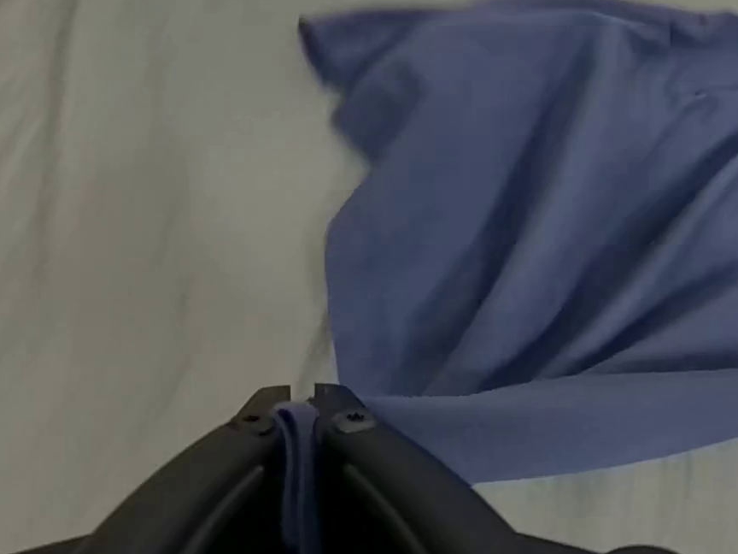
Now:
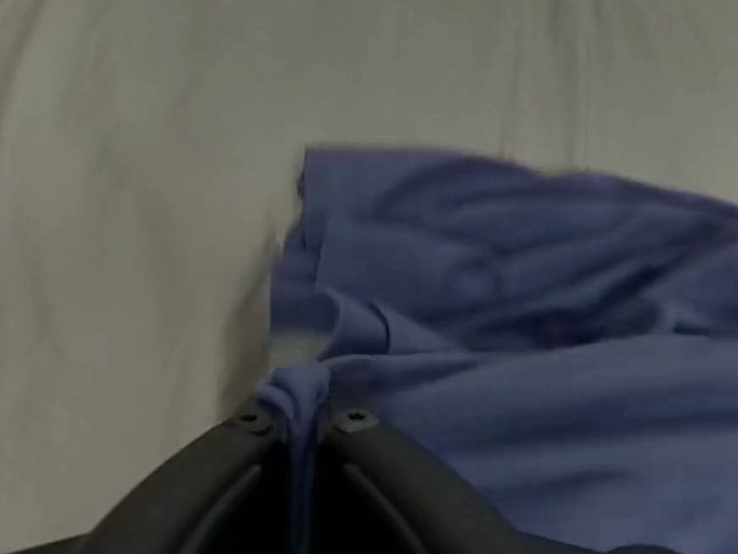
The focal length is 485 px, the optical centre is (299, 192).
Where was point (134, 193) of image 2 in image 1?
[189, 46]
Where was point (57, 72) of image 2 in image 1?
out of view
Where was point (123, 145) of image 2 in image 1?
[177, 21]
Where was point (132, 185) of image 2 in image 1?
[187, 41]
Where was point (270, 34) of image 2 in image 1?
out of view
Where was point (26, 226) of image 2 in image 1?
[104, 71]
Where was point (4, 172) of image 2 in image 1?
[82, 43]
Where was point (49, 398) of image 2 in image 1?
[126, 166]
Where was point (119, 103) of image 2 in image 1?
out of view
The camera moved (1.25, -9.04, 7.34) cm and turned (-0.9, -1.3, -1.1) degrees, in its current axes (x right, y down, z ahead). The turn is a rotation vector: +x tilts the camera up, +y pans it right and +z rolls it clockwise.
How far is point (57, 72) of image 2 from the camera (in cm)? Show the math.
Match in image 1: out of view, so can't triangulate
Depth ≈ 24.2 cm
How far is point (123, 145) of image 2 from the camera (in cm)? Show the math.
Match in image 1: (177, 21)
Lens distortion: too large to triangulate
Depth ≈ 21.0 cm
